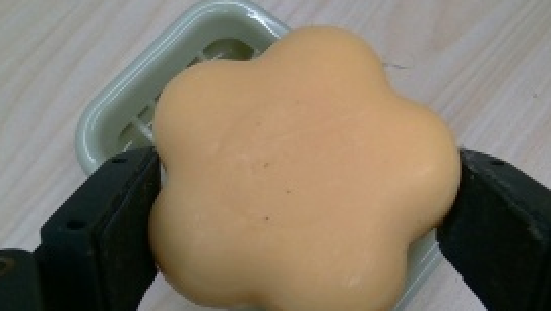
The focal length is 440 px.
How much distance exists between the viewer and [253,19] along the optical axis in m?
0.165

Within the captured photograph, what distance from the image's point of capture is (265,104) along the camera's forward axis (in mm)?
85

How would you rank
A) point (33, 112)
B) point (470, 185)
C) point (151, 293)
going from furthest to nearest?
point (33, 112)
point (151, 293)
point (470, 185)

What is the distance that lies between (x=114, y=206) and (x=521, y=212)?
69mm

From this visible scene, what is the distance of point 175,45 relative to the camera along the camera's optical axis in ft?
0.532

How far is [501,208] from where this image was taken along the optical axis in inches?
3.13

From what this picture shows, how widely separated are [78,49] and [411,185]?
169 mm

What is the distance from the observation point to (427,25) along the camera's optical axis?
0.198 m

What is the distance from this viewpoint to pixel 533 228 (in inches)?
2.80

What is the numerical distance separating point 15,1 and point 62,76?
0.046 m

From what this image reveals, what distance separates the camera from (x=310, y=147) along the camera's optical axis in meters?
0.081

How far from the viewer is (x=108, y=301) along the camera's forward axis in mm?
70

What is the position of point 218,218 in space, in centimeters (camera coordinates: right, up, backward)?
(-1.0, -1.1, -7.7)

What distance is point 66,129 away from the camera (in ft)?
0.605

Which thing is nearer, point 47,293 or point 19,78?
point 47,293

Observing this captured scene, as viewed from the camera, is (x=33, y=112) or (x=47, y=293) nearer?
(x=47, y=293)

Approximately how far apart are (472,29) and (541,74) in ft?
0.115

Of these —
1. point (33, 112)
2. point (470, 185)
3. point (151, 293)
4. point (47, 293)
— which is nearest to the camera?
point (47, 293)

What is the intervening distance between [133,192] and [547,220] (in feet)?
0.232

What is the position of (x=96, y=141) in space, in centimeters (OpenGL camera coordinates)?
(-6.1, 0.5, -15.0)

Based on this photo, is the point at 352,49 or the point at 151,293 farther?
the point at 151,293

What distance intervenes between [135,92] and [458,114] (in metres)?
0.130

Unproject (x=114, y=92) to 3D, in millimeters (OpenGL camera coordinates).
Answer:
(-56, 22, -155)
